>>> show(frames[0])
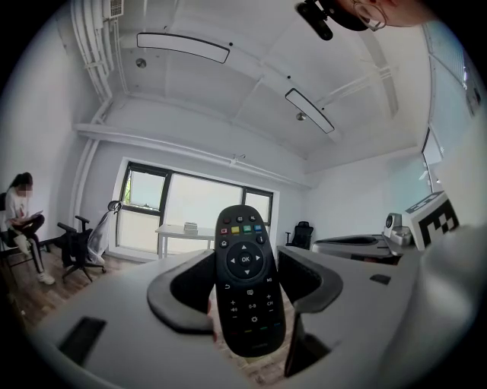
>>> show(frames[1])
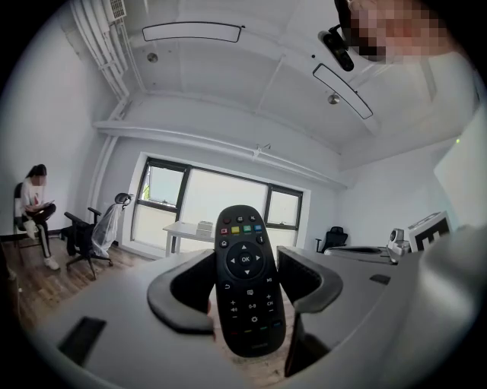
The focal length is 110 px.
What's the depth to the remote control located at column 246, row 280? 0.09 metres
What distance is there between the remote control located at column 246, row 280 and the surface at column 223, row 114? 2.47 metres
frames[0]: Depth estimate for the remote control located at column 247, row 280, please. 0.09 metres
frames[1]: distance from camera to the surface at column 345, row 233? 2.16 metres
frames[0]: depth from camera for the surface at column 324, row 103 1.66 metres
